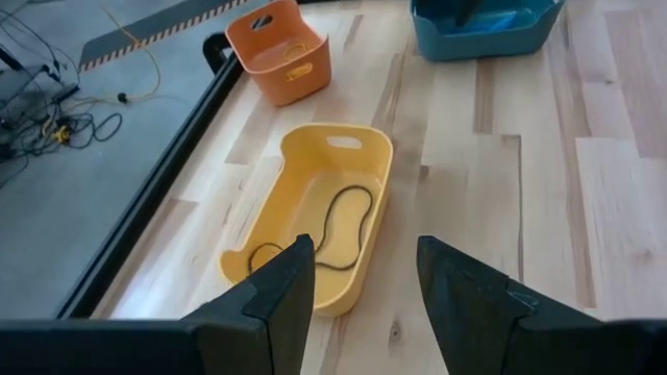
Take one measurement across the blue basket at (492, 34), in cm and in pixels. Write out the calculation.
True size ≈ 13.6 cm
Edges: (416, 30), (549, 30)
Size in the image = 549 − 416 = 133 px
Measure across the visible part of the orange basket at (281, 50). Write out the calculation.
True size ≈ 10.5 cm
Edges: (247, 71), (315, 33)
Size in the image = √((315 − 247)² + (71 − 33)²) = 78 px
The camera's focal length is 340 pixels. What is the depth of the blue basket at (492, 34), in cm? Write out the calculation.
Distance = focal length × true size ÷ size in the image = 340 × 13.6 ÷ 133 = 34.8 cm
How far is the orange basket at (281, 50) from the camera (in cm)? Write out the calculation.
Distance = focal length × true size ÷ size in the image = 340 × 10.5 ÷ 78 = 45.8 cm
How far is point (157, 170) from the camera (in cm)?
38.0
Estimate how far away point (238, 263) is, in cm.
25.8
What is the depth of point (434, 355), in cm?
22.9
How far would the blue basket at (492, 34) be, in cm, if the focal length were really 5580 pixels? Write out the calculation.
Distance = focal length × true size ÷ size in the image = 5580 × 13.6 ÷ 133 = 570.6 cm
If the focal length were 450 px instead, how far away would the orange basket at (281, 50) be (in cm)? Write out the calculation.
Distance = focal length × true size ÷ size in the image = 450 × 10.5 ÷ 78 = 60.6 cm
